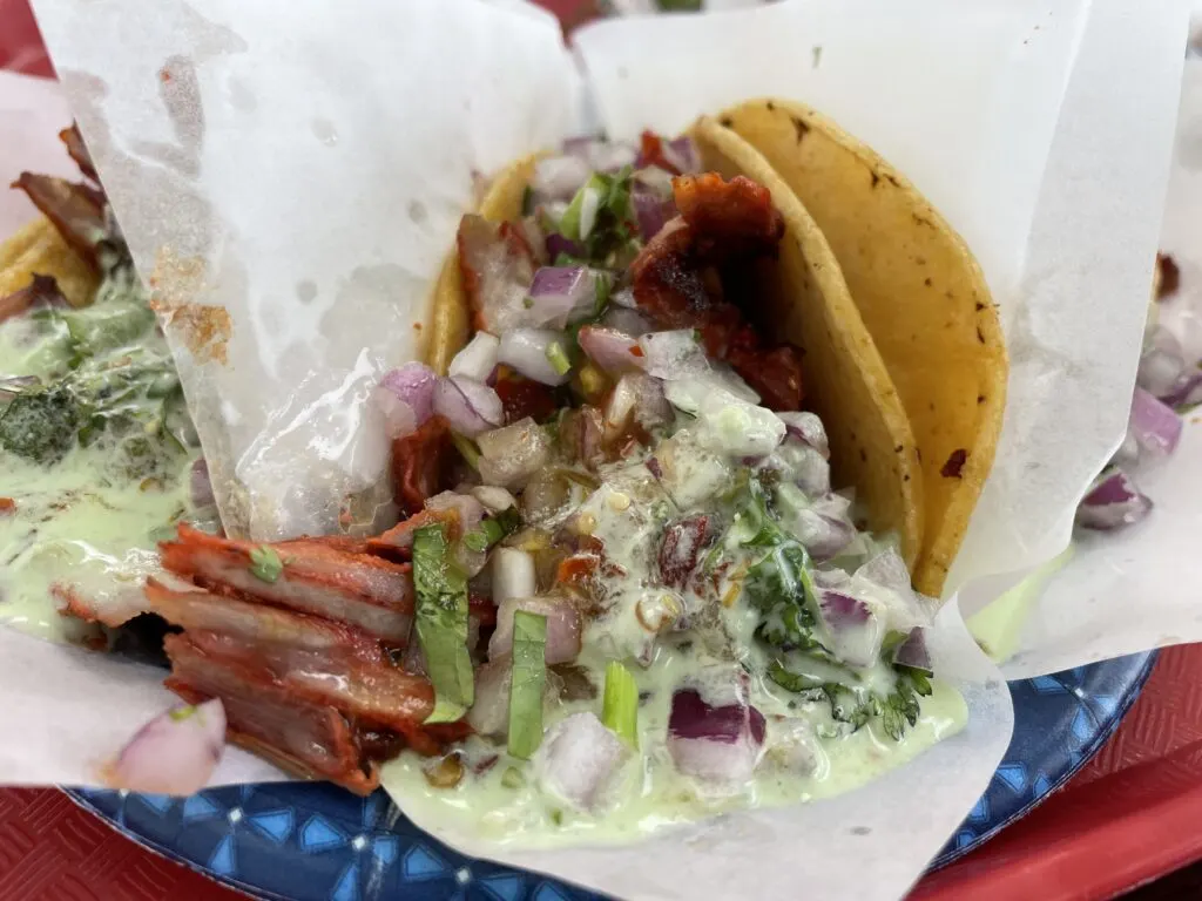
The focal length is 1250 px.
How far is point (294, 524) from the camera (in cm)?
22.7
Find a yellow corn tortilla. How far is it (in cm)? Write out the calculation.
Position in the image: (903, 305)
Edges: (798, 103), (974, 503)
Apparent size = sqrt((974 - 798)^2 + (503 - 103)^2) = 437 px
Physical size ≈ 8.4 cm
Depth = focal length * physical size / apparent size = 1250 * 8.4 / 437 = 24.0 cm
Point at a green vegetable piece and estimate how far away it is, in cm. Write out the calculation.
Position in the image: (443, 623)
Edges: (431, 526), (454, 719)
Apparent size = sqrt((454 - 431)^2 + (719 - 526)^2) = 194 px
Physical size ≈ 3.4 cm
Depth = focal length * physical size / apparent size = 1250 * 3.4 / 194 = 21.9 cm
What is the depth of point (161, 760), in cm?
19.5
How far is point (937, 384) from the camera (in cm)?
23.8
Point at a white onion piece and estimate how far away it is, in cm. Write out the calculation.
Position in the image: (171, 751)
Edges: (113, 787), (225, 718)
Apparent size = sqrt((225 - 113)^2 + (787 - 718)^2) = 132 px
Physical size ≈ 2.1 cm
Depth = focal length * physical size / apparent size = 1250 * 2.1 / 132 = 19.9 cm
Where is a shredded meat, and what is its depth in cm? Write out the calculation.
Position in the image: (303, 581)
Edges: (159, 547), (411, 604)
Apparent size = sqrt((411 - 159)^2 + (604 - 547)^2) = 258 px
Physical size ≈ 4.3 cm
Depth = focal length * physical size / apparent size = 1250 * 4.3 / 258 = 20.8 cm
